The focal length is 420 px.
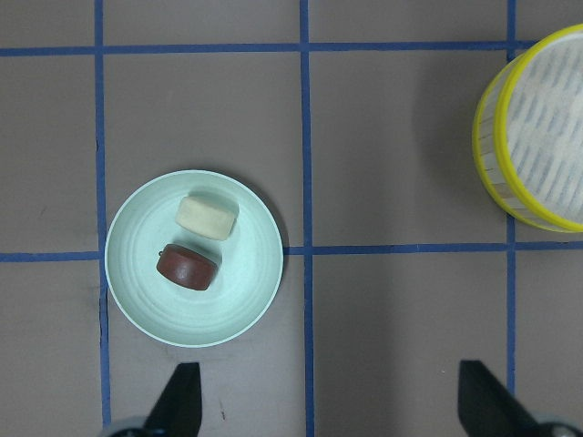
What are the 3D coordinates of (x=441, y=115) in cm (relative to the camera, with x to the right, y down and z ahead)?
(17.2, -12.1, 49.7)

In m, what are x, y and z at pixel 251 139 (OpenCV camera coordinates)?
(-0.051, -0.092, 0.497)

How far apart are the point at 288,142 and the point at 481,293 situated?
11.49 inches

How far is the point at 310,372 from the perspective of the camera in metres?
0.503

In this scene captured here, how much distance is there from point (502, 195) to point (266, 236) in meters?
0.269

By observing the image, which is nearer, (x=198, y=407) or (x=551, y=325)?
(x=198, y=407)

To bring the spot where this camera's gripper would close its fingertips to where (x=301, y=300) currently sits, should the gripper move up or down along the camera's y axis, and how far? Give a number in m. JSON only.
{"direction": "down", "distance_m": 0.041}

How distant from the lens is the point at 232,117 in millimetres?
496

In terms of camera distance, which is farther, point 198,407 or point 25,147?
point 25,147

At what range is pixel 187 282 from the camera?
0.457 metres

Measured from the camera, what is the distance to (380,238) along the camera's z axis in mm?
500

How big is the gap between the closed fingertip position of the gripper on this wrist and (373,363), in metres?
0.371

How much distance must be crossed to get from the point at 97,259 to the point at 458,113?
46.1 cm

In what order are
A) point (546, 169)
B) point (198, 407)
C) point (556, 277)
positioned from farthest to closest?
point (556, 277) > point (546, 169) > point (198, 407)

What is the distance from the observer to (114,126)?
0.495 meters

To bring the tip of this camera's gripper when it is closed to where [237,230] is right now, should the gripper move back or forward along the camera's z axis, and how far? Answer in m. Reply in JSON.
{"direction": "forward", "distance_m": 0.337}

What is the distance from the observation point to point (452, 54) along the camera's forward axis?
0.496 metres

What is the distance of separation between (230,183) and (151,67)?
16.7cm

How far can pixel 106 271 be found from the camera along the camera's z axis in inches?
18.55

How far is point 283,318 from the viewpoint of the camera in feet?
1.647

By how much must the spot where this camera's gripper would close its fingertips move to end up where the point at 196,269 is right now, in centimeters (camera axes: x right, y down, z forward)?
(-12.0, -0.3, 29.8)

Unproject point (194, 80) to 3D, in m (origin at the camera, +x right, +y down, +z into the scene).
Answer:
(-0.119, -0.161, 0.495)

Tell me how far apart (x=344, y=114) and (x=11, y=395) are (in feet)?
1.707

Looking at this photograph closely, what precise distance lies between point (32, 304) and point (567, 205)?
629mm

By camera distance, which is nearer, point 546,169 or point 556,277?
point 546,169

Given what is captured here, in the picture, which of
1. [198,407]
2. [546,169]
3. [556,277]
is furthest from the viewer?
[556,277]

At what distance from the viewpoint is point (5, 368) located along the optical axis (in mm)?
500
